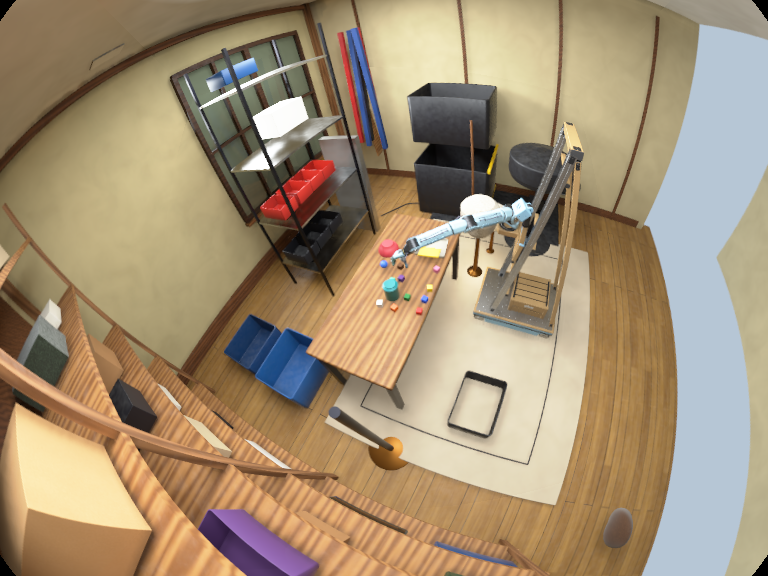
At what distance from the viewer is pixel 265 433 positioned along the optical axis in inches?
84.70

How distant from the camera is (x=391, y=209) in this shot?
3760 mm

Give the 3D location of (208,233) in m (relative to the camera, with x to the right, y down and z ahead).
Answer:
(-1.871, -0.581, 2.566)

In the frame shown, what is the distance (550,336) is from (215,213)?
3.563 meters

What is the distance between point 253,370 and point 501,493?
7.647 ft

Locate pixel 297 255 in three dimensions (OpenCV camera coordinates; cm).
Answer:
(-83.7, -31.4, 262.8)

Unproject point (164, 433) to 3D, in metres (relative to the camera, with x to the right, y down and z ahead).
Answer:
(-1.004, 0.665, 0.890)

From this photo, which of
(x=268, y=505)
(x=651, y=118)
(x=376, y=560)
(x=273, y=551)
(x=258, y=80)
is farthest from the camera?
(x=651, y=118)

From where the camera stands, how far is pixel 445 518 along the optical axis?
153.5 centimetres

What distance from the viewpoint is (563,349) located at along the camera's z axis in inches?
83.90

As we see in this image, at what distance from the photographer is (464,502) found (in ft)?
5.206

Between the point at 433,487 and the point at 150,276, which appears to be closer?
the point at 433,487

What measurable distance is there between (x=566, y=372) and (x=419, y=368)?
4.295ft

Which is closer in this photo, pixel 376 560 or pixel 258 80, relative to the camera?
pixel 376 560

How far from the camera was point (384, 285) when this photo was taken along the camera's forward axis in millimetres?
1873

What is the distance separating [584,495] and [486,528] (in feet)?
2.685

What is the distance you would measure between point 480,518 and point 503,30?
450.5cm

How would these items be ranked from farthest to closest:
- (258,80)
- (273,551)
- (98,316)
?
(98,316)
(258,80)
(273,551)

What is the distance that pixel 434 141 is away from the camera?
273.4cm

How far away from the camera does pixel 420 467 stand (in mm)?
1822

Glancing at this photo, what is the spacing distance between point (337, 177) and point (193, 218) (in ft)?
5.108

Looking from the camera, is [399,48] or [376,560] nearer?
[376,560]

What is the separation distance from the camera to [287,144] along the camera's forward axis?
2054 millimetres
